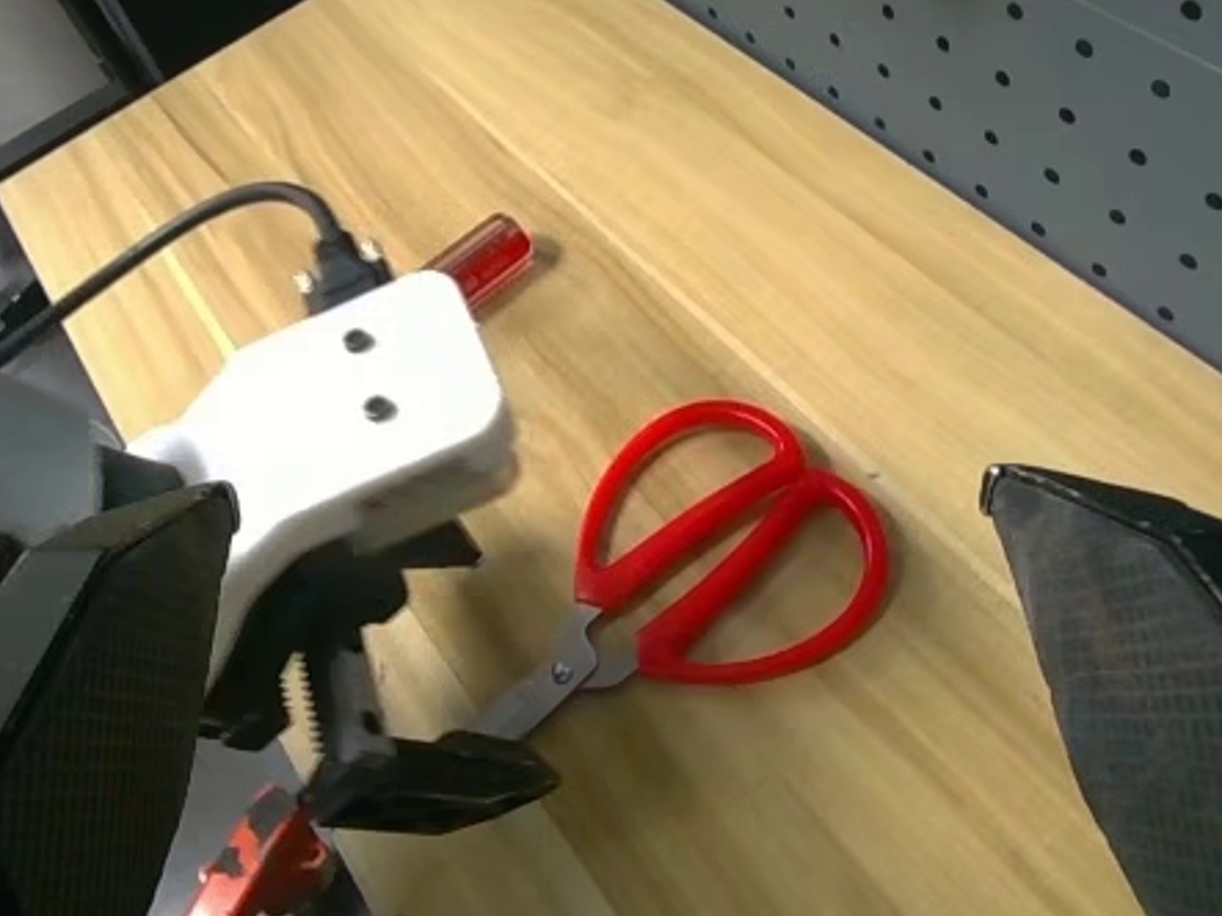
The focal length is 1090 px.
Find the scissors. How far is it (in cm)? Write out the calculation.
Position in the image: (784, 486)
Opposite edges: (577, 549), (808, 667)
Size in the image = sqrt((808 - 577)^2 + (667 - 549)^2) = 259 px
True size: about 7.5 cm
Distance from the camera = focal length * true size / size in the image = 1090 * 7.5 / 259 = 31.6 cm
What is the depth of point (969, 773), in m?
0.276
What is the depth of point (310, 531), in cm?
20.5
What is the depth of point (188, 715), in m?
0.093
